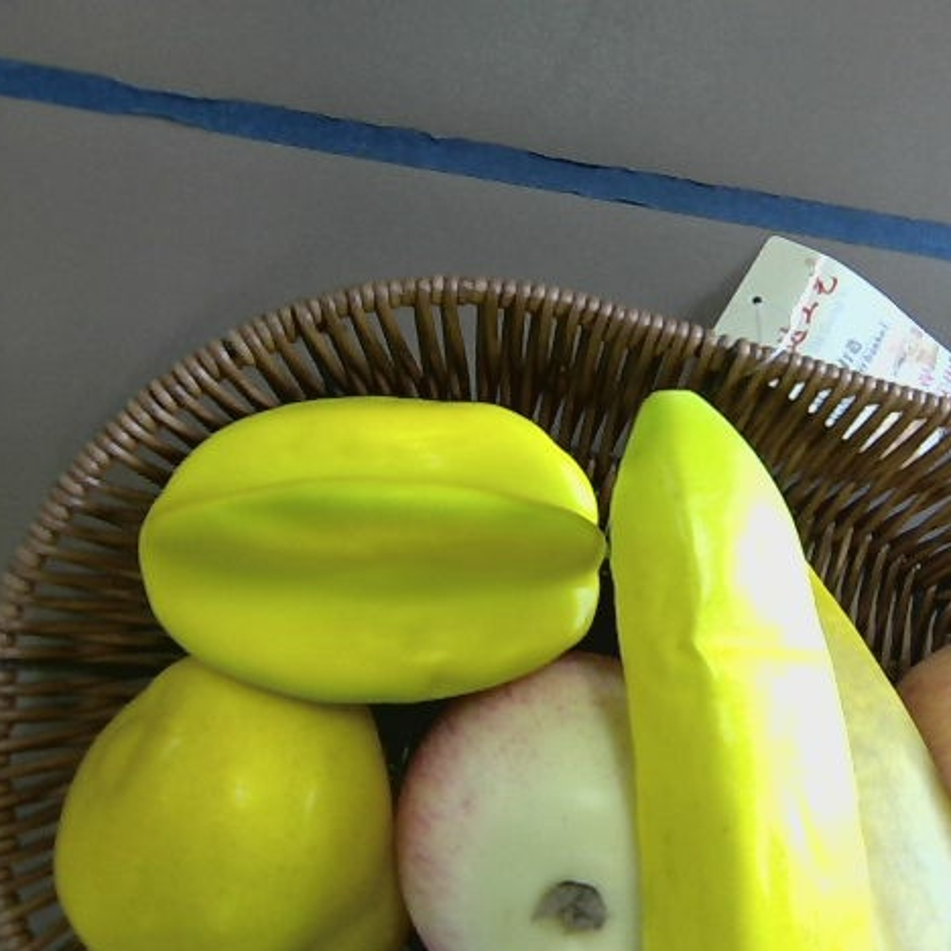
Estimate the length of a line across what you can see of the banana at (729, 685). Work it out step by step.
Real size ≈ 3.7 cm
Edge pixels: (627, 693), (834, 677)
Size in the image = √((834 − 627)² + (693 − 677)²) = 208 px
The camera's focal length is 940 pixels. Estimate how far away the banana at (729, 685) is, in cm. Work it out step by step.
Depth = focal length × real size / size in the image = 940 × 3.7 / 208 = 16.7 cm
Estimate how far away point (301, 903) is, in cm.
19.2
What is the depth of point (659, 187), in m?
0.264
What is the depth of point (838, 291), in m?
0.262
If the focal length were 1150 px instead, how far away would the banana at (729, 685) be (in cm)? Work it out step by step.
Depth = focal length × real size / size in the image = 1150 × 3.7 / 208 = 20.5 cm
